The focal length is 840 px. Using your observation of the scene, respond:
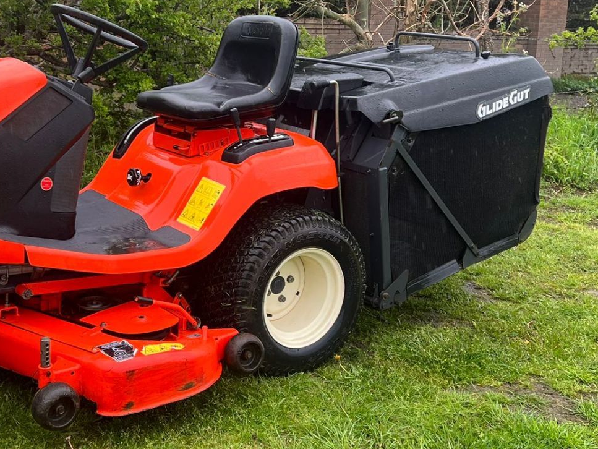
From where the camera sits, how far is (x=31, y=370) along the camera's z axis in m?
2.94

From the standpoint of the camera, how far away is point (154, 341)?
10.2ft

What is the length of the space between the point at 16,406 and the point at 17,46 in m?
2.83

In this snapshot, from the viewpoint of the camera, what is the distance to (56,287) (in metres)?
3.17

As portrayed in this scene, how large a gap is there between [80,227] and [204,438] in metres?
0.95

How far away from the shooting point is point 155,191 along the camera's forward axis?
362cm

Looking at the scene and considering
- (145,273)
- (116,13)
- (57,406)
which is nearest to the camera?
(57,406)

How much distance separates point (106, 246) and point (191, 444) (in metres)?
0.79

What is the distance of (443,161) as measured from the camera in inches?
156

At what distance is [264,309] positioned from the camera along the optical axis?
358 centimetres

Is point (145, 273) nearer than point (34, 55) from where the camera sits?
Yes

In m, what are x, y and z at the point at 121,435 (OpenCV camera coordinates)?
(-0.65, 0.77, 3.08)

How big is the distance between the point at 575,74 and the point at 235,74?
49.2 ft

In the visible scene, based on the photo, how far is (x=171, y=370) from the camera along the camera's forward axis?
2.99 meters

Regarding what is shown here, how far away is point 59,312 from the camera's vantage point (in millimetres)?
3256

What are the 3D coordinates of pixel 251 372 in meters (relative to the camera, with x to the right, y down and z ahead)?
(-0.19, 0.59, 3.40)

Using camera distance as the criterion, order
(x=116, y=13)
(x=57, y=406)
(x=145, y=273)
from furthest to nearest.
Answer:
(x=116, y=13) → (x=145, y=273) → (x=57, y=406)

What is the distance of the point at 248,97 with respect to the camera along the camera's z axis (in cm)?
354

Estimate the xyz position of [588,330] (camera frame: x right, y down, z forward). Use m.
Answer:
(1.42, 0.52, 4.38)

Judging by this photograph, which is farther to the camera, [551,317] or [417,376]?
[551,317]

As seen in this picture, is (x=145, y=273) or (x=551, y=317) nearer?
(x=145, y=273)

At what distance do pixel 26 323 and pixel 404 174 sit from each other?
1.76 meters

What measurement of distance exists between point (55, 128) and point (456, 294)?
2700mm
